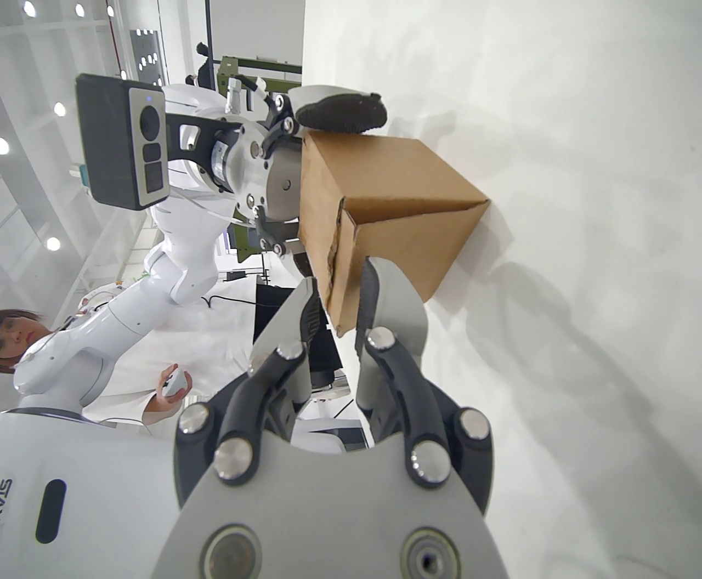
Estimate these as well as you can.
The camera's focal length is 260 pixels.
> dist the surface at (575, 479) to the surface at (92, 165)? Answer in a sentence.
The actual distance between the surface at (575, 479) and the surface at (92, 165) is close to 27.7 cm.
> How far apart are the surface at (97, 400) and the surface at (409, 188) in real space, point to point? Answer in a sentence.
The distance from the surface at (97, 400) to the surface at (409, 188) is 109.2 cm.
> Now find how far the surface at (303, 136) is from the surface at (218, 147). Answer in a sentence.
A string stretched from the surface at (218, 147) to the surface at (303, 136) would measure 9.6 cm.
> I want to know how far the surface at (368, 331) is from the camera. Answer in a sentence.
Along the camera's viewing axis, the surface at (368, 331) is 8.6 cm out.
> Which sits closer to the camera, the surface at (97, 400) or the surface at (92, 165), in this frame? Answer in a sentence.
In the depth comparison of the surface at (97, 400) and the surface at (92, 165), the closer one is the surface at (92, 165).
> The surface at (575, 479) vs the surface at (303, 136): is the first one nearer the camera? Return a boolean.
true
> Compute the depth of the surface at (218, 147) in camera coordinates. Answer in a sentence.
The camera sees the surface at (218, 147) at a depth of 21.1 cm.
